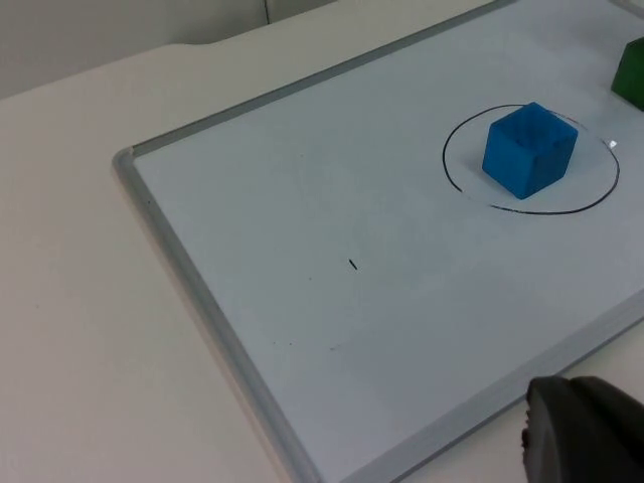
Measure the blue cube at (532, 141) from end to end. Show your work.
Real size ≈ 6.8 cm
Edge pixels: (503, 185), (552, 114)
Size in the image = √((552 − 503)² + (185 − 114)²) = 86 px
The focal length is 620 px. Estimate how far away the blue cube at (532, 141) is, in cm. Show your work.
Distance from the camera = focal length × real size / size in the image = 620 × 6.8 / 86 = 49.0 cm
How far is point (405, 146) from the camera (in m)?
0.575
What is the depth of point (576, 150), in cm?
55.5
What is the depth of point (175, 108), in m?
0.638
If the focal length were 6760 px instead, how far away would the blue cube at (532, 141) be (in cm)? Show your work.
Distance from the camera = focal length × real size / size in the image = 6760 × 6.8 / 86 = 534.5 cm
